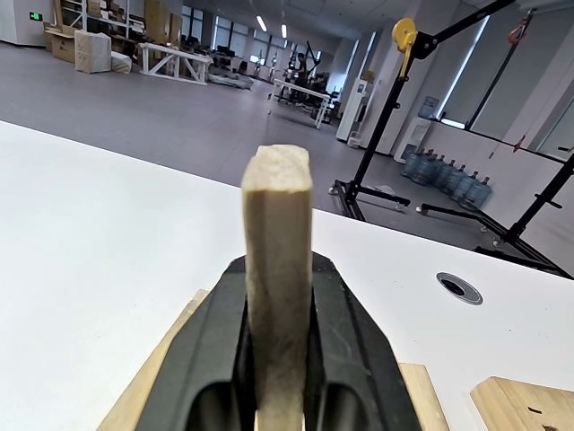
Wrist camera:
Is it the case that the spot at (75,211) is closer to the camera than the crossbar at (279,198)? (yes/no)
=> No
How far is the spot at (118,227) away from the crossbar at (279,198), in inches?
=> Approximately 10.9 in
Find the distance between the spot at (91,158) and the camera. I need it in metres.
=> Approximately 0.380 m
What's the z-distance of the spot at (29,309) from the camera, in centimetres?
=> Approximately 18.0 cm
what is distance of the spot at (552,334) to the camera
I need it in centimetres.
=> Approximately 33.0 cm
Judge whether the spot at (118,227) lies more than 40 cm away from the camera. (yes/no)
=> No
